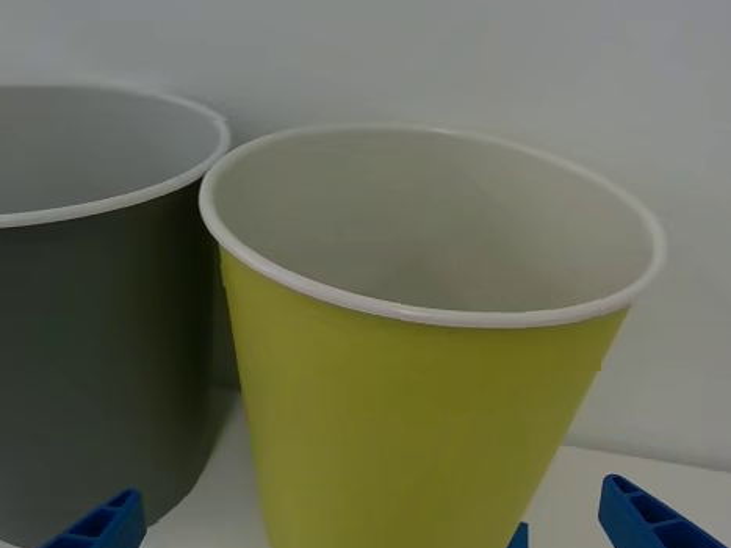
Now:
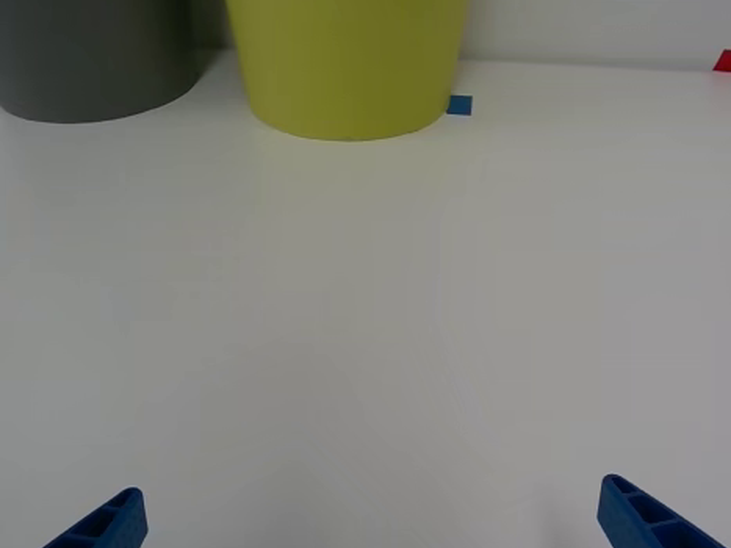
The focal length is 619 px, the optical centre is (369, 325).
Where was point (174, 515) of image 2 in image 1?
out of view
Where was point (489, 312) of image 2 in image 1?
out of view
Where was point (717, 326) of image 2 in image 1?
out of view
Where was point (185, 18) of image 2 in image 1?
[203, 417]
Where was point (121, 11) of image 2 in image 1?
[126, 455]
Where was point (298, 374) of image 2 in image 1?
out of view
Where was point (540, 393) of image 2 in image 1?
out of view
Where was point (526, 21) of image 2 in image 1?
[590, 411]
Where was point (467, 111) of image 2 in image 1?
out of view
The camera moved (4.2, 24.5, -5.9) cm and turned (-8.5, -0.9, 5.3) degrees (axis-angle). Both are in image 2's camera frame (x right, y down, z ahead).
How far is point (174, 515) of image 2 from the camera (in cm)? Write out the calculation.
In image 1: out of view, so can't triangulate
Estimated depth ≈ 21.0 cm
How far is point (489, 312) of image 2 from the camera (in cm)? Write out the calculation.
In image 1: out of view, so can't triangulate
Estimated depth ≈ 29.2 cm
